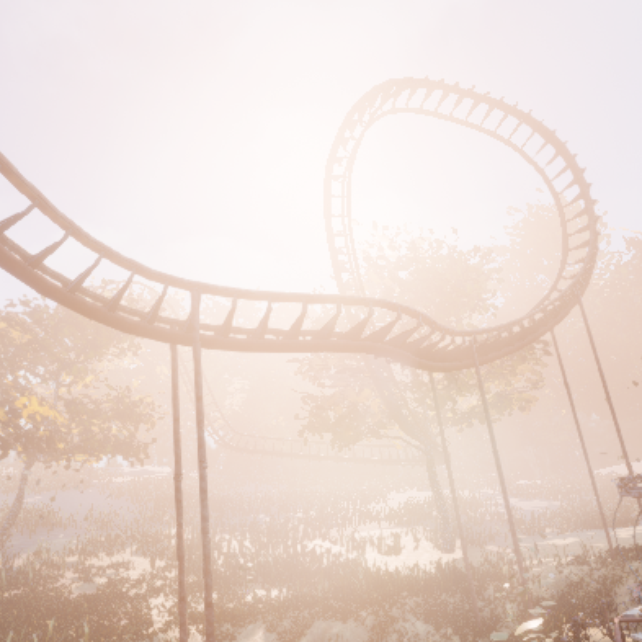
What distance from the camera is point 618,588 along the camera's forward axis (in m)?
17.9

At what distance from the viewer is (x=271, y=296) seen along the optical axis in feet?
42.1

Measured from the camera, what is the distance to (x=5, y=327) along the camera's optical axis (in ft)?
96.0

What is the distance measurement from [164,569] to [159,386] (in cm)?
4046

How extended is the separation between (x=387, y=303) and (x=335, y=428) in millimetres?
20159

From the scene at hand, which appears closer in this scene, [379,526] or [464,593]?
[464,593]

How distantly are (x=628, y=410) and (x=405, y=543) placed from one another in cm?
4277

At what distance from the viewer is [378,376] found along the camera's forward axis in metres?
28.0

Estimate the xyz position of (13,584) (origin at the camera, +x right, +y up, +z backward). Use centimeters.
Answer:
(-1448, -1259, -2559)

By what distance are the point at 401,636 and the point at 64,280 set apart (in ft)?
47.9

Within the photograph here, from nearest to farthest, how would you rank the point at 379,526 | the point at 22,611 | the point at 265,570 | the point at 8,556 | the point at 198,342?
the point at 198,342 < the point at 22,611 < the point at 265,570 < the point at 8,556 < the point at 379,526

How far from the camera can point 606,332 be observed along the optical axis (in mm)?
62654

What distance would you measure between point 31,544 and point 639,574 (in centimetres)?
3398

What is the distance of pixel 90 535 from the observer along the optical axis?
36299 millimetres

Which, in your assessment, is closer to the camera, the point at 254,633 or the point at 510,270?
the point at 254,633

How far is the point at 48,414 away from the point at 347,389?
15.4 metres

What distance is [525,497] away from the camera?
5092 centimetres

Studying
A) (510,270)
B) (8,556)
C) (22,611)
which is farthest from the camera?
(510,270)

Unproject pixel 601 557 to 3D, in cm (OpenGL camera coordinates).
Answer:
(1209, -1020, -2117)

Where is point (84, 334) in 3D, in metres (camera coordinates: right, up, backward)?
(-13.12, -0.83, -30.41)

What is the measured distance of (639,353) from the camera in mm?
60746

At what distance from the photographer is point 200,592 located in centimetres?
2408
